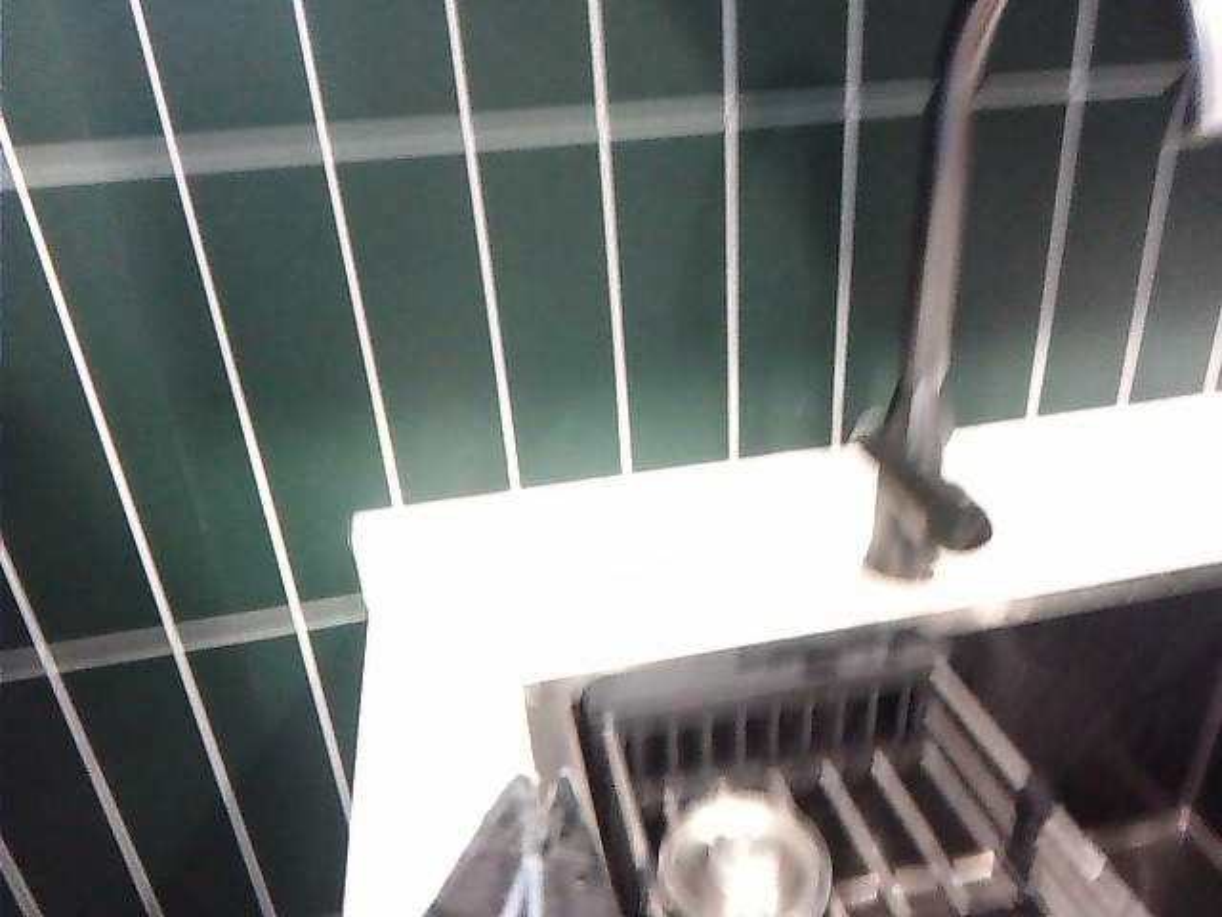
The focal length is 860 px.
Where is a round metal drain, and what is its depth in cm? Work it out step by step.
Location: (747, 862)
Edges: (661, 850), (825, 850)
Apparent span = 825 − 661 = 164 px
Real span ≈ 8.4 cm
Depth = focal length × real span ÷ apparent span = 860 × 8.4 ÷ 164 = 44.0 cm
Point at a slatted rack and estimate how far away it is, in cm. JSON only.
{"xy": [898, 784], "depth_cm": 50.4}
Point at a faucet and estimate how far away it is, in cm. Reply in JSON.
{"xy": [927, 381], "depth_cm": 51.7}
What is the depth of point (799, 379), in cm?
59.6
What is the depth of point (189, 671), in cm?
58.5
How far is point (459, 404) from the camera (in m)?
0.55
